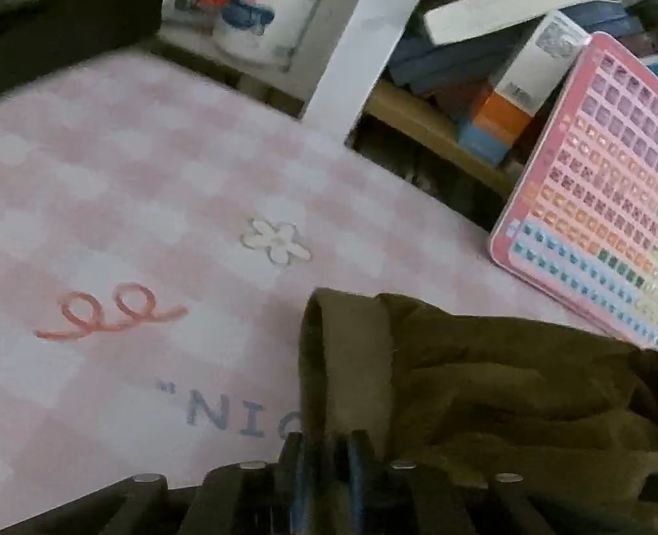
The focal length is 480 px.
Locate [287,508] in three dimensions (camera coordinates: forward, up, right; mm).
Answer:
(93, -50, -9)

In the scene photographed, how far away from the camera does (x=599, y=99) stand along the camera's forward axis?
1.057 ft

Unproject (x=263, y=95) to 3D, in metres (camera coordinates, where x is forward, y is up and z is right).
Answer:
(0.434, 0.162, -0.060)

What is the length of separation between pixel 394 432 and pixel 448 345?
0.147ft

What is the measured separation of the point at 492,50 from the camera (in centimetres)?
38.1

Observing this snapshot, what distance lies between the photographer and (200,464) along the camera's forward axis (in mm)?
155

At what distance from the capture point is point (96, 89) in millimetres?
303

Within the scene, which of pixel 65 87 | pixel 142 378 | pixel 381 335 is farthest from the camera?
pixel 65 87

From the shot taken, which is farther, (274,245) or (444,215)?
(444,215)

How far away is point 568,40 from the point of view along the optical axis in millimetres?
315

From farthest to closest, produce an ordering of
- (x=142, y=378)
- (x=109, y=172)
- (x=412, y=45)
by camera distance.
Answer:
(x=412, y=45)
(x=109, y=172)
(x=142, y=378)

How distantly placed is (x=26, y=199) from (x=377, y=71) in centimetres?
26.1

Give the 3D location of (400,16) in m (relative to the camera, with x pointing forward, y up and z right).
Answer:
(0.319, 0.185, 0.051)

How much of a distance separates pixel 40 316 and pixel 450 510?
165mm

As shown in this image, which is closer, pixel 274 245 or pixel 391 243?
pixel 274 245

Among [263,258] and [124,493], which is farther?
[263,258]

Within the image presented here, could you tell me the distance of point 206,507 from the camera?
0.255 ft

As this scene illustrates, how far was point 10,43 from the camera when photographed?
9.41 inches

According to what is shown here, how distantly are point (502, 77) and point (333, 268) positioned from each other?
0.22 meters

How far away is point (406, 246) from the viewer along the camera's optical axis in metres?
0.31

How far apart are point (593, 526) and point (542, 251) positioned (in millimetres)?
309

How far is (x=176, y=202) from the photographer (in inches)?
9.83

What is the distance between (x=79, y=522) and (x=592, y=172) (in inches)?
15.15
